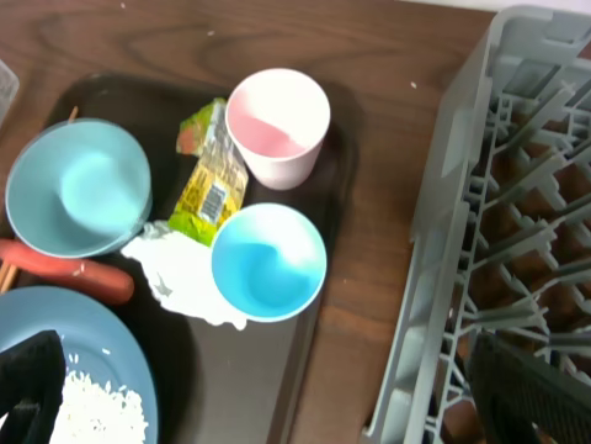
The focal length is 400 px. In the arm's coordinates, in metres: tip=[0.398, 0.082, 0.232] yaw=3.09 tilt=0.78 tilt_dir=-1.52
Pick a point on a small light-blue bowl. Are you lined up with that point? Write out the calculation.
Small light-blue bowl: pixel (76, 191)
Spot straight below the gripper: (299, 364)
Offset right in the picture ≈ -0.200 m
Offset up in the picture ≈ 0.145 m
Picture right, in the arm's axes = (cos(yaw), sin(yaw)) = (cos(3.09), sin(3.09)) = (-0.999, 0.052)
Picture up, in the arm's axes = (-sin(yaw), cos(yaw)) = (-0.052, -0.999)
Move = offset right * picture right + offset up * picture up = -0.200 * (-0.999, 0.052) + 0.145 * (-0.052, -0.999) = (0.192, -0.155) m
Target = tip + move = (0.398, 0.082) + (0.192, -0.155) = (0.590, -0.073) m
Distance to move = sqrt(0.192^2 + (-0.155)^2) = 0.247 m
Lined up (within 0.02 m)? 0.247 >= 0.02, so no
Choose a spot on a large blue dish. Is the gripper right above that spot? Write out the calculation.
Large blue dish: pixel (33, 308)
Spot straight below the gripper: (299, 364)
Offset right in the picture ≈ -0.206 m
Offset up in the picture ≈ 0.037 m
Picture right, in the arm's axes = (cos(yaw), sin(yaw)) = (cos(3.09), sin(3.09)) = (-0.999, 0.052)
Picture up, in the arm's axes = (-sin(yaw), cos(yaw)) = (-0.052, -0.999)
Move = offset right * picture right + offset up * picture up = -0.206 * (-0.999, 0.052) + 0.037 * (-0.052, -0.999) = (0.204, -0.048) m
Target = tip + move = (0.398, 0.082) + (0.204, -0.048) = (0.602, 0.034) m
Distance to move = sqrt(0.204^2 + (-0.048)^2) = 0.210 m
Lined up (within 0.02 m)? 0.210 >= 0.02, so no
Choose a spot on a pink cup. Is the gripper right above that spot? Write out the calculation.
Pink cup: pixel (277, 106)
Spot straight below the gripper: (299, 364)
Offset right in the picture ≈ -0.014 m
Offset up in the picture ≈ 0.194 m
Picture right, in the arm's axes = (cos(yaw), sin(yaw)) = (cos(3.09), sin(3.09)) = (-0.999, 0.052)
Picture up, in the arm's axes = (-sin(yaw), cos(yaw)) = (-0.052, -0.999)
Move = offset right * picture right + offset up * picture up = -0.014 * (-0.999, 0.052) + 0.194 * (-0.052, -0.999) = (0.004, -0.195) m
Target = tip + move = (0.398, 0.082) + (0.004, -0.195) = (0.402, -0.113) m
Distance to move = sqrt(0.004^2 + (-0.195)^2) = 0.195 m
Lined up (within 0.02 m)? 0.195 >= 0.02, so no
